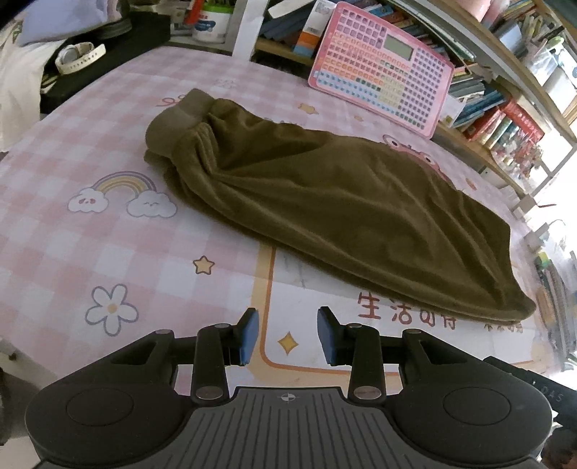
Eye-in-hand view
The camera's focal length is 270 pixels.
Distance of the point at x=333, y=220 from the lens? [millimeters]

228 millimetres

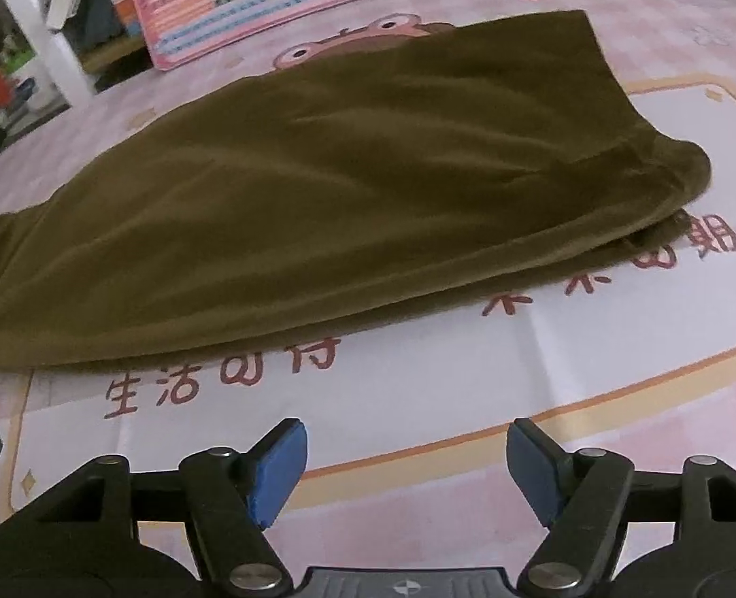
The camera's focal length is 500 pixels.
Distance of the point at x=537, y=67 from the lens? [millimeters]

281 millimetres

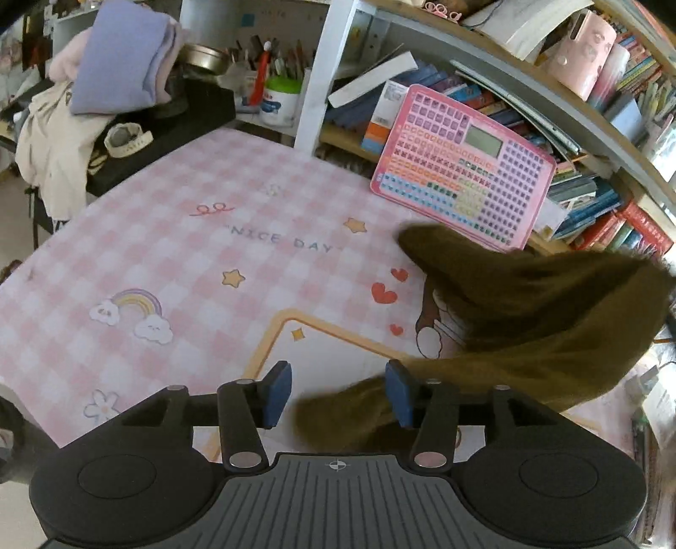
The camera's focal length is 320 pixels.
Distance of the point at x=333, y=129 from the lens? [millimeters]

568 millimetres

